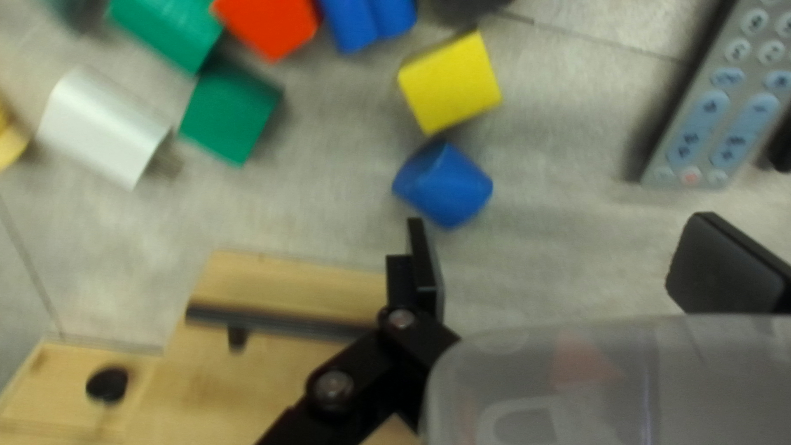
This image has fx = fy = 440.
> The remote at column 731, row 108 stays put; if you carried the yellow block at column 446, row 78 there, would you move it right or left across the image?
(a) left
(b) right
(b)
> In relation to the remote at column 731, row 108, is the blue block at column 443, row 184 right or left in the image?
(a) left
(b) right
(a)
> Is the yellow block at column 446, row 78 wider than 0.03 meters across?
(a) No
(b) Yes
(b)
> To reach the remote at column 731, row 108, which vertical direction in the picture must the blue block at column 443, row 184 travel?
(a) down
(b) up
(b)
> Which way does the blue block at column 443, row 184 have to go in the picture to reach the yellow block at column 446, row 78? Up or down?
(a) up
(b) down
(a)
